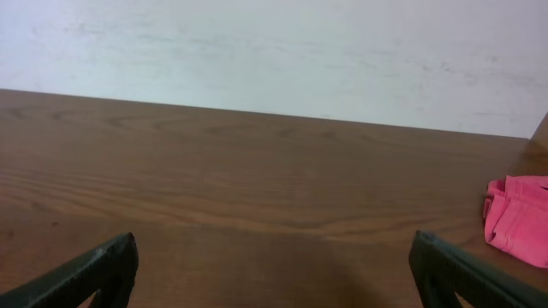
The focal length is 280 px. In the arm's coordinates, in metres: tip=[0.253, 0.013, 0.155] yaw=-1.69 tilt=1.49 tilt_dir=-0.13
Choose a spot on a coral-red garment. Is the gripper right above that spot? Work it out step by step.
Coral-red garment: at (517, 218)
Going straight down, the gripper lands: below the picture
Error right in the picture ≈ 0.314 m
Error up in the picture ≈ 0.195 m
Picture right, in the arm's axes = (cos(yaw), sin(yaw)) = (cos(-1.69), sin(-1.69)) = (-0.119, -0.993)
Picture up, in the arm's axes = (-sin(yaw), cos(yaw)) = (0.993, -0.119)
Move = error right · picture right + error up · picture up = 0.314 · (-0.119, -0.993) + 0.195 · (0.993, -0.119) = (0.156, -0.335) m
New position = tip + move = (0.253, 0.013) + (0.156, -0.335) = (0.409, -0.322) m
Distance to move = √(0.156² + (-0.335)²) = 0.370 m
Lined up (within 0.02 m)? 0.370 ≥ 0.02, so no
